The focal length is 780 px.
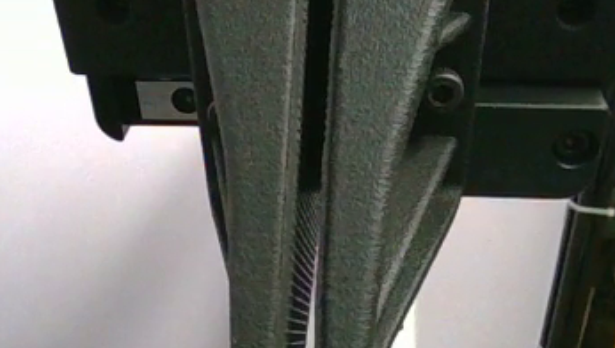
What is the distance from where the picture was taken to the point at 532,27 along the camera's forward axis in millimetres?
140

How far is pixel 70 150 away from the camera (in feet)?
2.47

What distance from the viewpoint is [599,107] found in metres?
0.14

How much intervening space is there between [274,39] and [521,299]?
2.515 ft

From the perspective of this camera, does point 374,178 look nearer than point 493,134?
Yes

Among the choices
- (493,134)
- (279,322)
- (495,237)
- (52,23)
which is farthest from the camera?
(495,237)

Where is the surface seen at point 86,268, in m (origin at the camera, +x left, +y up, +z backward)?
(0.225, -0.097, -0.774)

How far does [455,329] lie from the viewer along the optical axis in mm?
815

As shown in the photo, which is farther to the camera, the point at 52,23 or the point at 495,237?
the point at 495,237

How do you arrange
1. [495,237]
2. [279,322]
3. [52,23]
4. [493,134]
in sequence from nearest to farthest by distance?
[279,322] → [493,134] → [52,23] → [495,237]

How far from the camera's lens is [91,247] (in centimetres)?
77.0

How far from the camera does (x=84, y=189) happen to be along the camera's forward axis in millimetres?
760

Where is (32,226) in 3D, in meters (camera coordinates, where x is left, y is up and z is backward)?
(0.275, -0.053, -0.764)

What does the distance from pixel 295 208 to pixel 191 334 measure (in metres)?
0.73

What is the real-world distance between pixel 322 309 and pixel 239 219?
15mm

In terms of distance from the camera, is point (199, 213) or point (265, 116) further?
point (199, 213)

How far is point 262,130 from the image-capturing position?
0.311 feet

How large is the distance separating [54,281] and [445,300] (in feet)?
1.33

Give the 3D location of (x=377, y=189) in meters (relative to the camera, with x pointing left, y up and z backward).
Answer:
(-0.008, -0.002, -0.094)

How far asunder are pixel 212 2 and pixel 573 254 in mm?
751

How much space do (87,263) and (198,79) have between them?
680 mm

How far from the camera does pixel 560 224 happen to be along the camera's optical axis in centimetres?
79.8

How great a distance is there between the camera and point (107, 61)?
149mm
